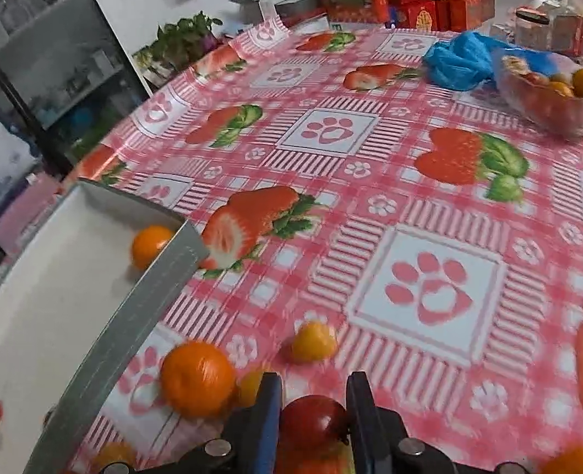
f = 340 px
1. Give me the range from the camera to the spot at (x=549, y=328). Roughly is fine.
Approximately 134 millimetres.
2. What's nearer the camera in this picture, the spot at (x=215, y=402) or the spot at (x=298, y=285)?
The spot at (x=215, y=402).
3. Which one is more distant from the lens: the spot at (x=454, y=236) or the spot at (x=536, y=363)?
The spot at (x=454, y=236).
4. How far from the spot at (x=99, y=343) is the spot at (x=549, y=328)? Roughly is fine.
Approximately 249 millimetres.
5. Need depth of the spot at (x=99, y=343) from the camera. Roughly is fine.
Approximately 167 millimetres.
